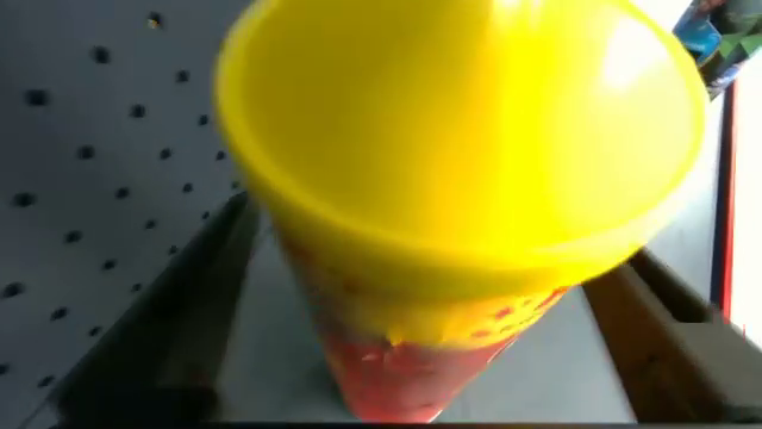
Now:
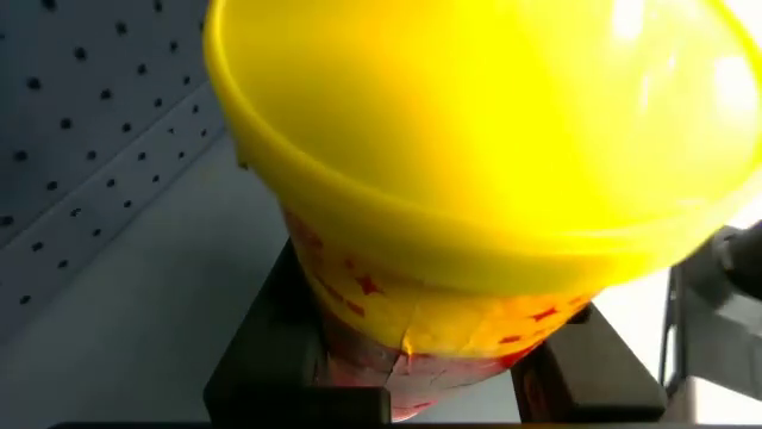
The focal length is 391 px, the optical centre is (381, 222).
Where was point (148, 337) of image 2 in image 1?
out of view
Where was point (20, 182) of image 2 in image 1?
[103, 288]
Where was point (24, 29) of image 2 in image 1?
[110, 137]
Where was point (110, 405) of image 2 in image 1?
out of view
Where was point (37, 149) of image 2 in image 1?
[119, 252]
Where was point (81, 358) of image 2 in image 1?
out of view
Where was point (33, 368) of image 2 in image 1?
out of view
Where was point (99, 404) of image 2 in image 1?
out of view
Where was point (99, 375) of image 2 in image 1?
out of view
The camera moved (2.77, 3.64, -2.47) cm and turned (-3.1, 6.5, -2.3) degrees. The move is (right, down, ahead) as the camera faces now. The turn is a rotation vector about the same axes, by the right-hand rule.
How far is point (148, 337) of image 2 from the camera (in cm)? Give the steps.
Same point in image 1: out of view, so can't triangulate
Depth by eye ~ 23.2 cm
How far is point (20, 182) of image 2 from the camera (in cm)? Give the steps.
Same point in image 1: (103, 288)
Lens distortion: small
With the camera's turn undone = (103, 288) rotated by (3.1, -6.5, 2.3) degrees = (30, 259)
Shift in y = 259 - 182 = 77 px
Pixels from centre = 259 - 222 = 37 px
Depth = (focal length * move down - pixels from centre * move ahead) / shift = (391 * 3.64 - 37 * (-2.47)) / 77 = (1423.24 - (-91.39)) / 77 = 1514.63 / 77 = 19.7 cm
